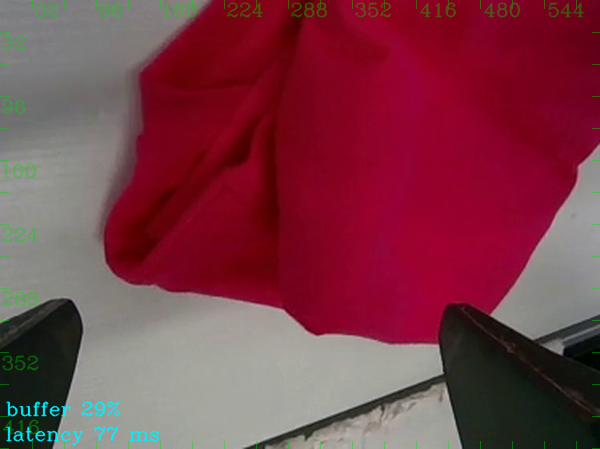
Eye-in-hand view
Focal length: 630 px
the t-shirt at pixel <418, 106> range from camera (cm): 22.3
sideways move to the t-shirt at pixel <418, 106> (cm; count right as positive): +5.3
